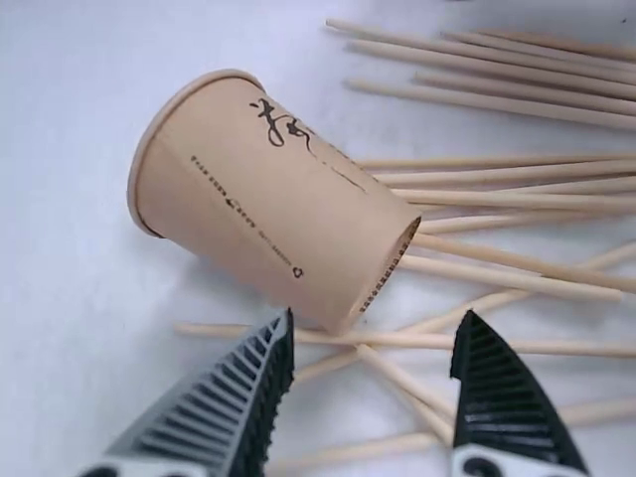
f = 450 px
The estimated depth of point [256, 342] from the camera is 0.109 metres.
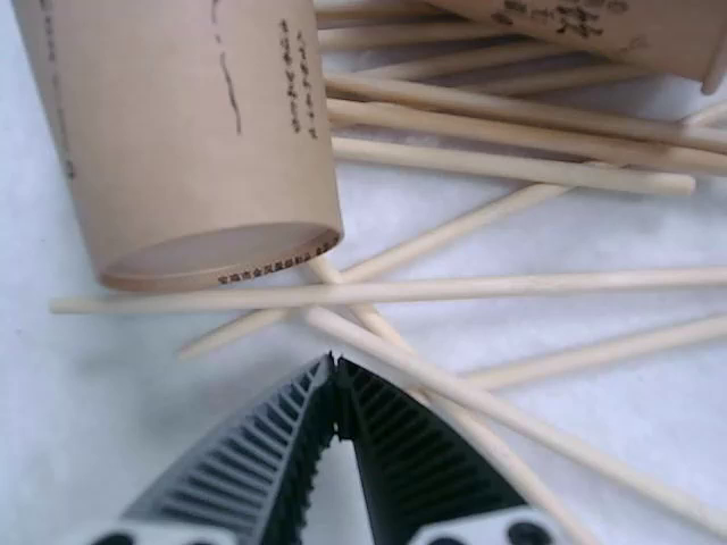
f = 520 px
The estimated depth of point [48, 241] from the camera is 0.149 metres.
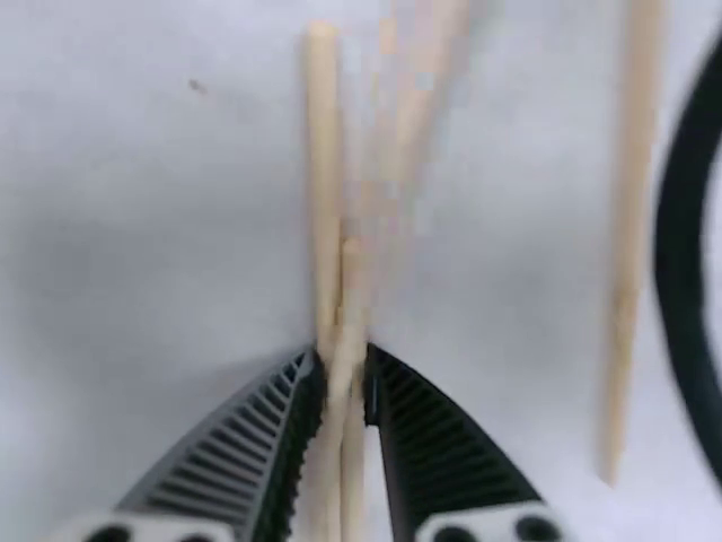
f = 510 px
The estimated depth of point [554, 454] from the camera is 0.162 metres.
